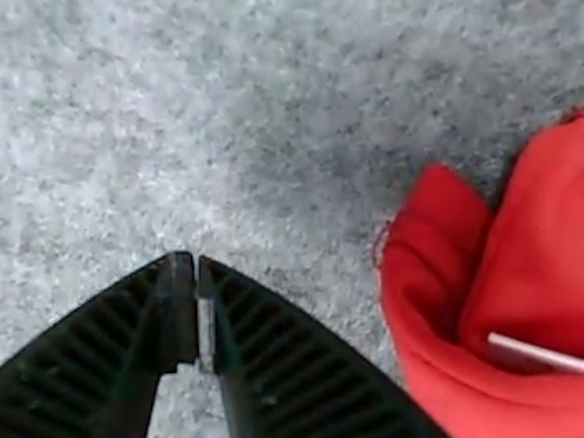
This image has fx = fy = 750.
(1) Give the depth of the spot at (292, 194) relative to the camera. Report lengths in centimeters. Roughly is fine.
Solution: The depth is 14 cm.
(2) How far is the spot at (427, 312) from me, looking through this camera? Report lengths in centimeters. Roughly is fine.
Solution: Somewhere near 14 cm.
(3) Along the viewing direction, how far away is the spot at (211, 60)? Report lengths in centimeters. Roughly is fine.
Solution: Maybe 12 cm.
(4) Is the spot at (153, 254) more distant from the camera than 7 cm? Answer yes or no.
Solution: Yes.
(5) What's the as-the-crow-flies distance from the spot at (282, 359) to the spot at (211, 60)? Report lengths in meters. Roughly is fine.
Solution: About 0.05 m.
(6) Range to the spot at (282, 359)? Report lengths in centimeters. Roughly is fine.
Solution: I'd estimate 10 cm.
